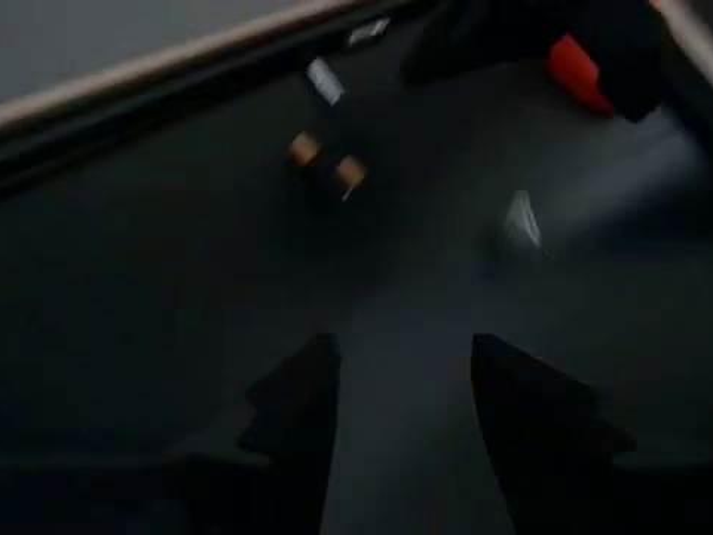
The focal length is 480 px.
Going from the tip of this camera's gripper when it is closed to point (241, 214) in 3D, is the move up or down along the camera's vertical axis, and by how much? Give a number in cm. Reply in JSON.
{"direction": "up", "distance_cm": 5.2}

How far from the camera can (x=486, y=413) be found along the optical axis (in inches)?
3.72

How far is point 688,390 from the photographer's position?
0.387m

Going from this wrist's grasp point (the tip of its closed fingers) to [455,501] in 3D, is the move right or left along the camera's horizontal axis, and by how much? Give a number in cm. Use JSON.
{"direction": "right", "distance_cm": 4.8}

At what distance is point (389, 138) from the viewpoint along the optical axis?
35.9 centimetres

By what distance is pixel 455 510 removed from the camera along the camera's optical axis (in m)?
0.278

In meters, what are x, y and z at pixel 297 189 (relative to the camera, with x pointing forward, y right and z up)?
(0.314, -0.038, 0.051)

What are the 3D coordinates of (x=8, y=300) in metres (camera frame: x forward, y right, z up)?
(0.230, -0.169, -0.016)

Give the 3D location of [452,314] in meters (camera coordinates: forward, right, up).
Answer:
(0.326, 0.065, -0.032)

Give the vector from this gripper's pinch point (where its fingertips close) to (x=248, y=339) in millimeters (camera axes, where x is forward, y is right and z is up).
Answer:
(159, -70, -20)

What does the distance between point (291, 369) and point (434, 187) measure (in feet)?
0.960

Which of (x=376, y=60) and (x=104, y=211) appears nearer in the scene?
(x=104, y=211)

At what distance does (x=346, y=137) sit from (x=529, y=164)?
0.548 feet

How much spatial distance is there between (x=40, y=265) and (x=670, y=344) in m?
0.456

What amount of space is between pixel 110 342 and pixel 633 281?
39.8 cm

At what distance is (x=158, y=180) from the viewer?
0.281m

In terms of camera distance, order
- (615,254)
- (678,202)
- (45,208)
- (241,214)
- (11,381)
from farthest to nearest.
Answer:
(678,202)
(615,254)
(241,214)
(45,208)
(11,381)

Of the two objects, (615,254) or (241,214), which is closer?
(241,214)

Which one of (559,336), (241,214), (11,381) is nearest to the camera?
(11,381)

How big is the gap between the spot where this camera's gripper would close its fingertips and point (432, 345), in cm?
20.8

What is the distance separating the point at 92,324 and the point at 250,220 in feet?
0.341

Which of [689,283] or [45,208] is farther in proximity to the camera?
[689,283]

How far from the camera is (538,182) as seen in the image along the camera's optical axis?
1.331 ft

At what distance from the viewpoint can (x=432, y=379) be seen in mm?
303

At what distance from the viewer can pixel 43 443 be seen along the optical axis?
21.6cm

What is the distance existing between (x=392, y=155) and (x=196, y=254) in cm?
16.2

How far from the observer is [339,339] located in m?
0.288
